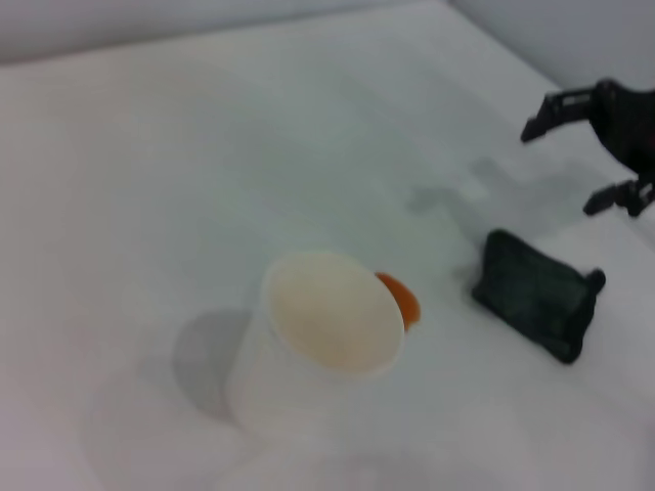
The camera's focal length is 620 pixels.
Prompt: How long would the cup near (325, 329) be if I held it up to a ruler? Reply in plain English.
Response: The maximum extent of the cup near (325, 329) is roughly 0.10 meters.

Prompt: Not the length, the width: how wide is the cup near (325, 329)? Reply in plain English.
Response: The cup near (325, 329) is approximately 0.06 meters in width.

